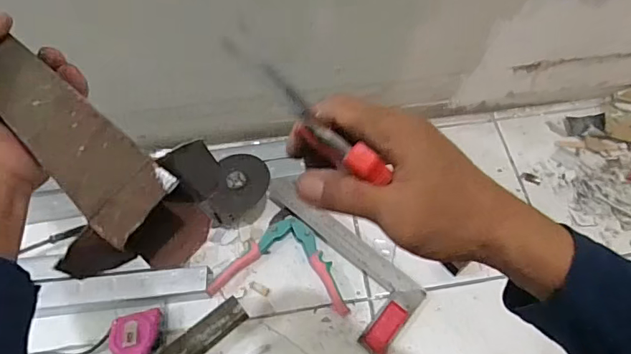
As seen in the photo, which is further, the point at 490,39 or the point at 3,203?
the point at 490,39

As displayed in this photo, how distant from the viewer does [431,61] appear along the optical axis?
75.7 centimetres

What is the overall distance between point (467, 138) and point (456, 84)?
162 millimetres

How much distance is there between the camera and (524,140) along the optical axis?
0.868 metres

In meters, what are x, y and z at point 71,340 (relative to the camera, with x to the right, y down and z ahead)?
(-0.342, 0.229, 0.720)

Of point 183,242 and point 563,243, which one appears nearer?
point 183,242

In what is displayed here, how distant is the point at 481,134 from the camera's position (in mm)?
911

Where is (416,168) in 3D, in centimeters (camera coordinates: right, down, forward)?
(5.4, -0.5, 24.4)

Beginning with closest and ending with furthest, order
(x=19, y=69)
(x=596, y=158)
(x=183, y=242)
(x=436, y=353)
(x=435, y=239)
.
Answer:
1. (x=183, y=242)
2. (x=435, y=239)
3. (x=19, y=69)
4. (x=436, y=353)
5. (x=596, y=158)

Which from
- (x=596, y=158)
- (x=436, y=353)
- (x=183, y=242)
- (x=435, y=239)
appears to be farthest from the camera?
(x=596, y=158)

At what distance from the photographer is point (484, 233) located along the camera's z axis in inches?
9.52

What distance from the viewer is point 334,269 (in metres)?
0.752

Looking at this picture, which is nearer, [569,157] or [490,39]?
[490,39]

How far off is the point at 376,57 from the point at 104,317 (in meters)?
0.570

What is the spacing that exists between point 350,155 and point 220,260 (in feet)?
1.883

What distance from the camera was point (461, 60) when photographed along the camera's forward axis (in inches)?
29.86

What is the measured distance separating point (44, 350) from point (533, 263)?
2.277 ft

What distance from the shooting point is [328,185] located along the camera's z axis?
250 millimetres

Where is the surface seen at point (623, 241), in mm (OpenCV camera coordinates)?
(521, 110, 754)

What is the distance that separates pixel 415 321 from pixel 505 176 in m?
0.322

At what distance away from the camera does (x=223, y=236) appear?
78.7 cm

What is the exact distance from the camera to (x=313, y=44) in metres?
0.707

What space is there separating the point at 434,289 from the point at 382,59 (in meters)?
0.368
